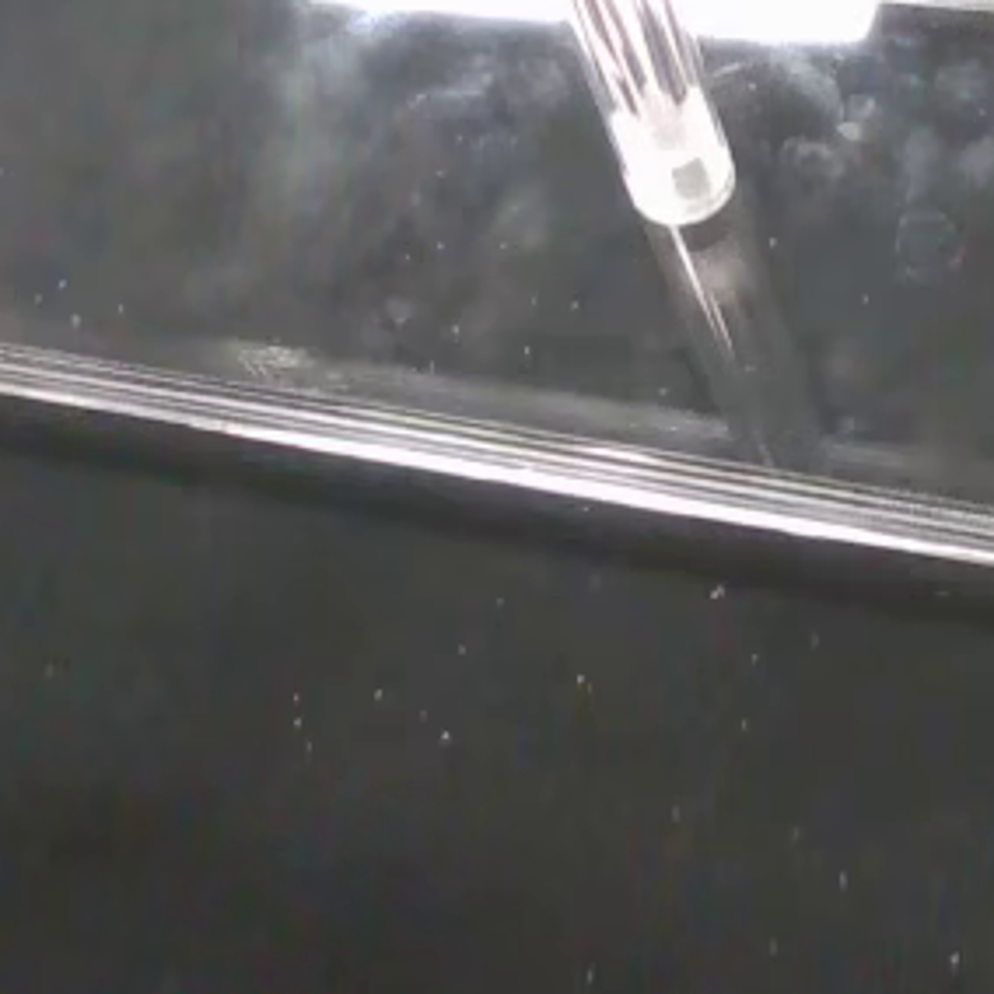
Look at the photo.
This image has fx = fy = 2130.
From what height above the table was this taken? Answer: ~267 millimetres.
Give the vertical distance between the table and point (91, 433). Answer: ~0 millimetres.
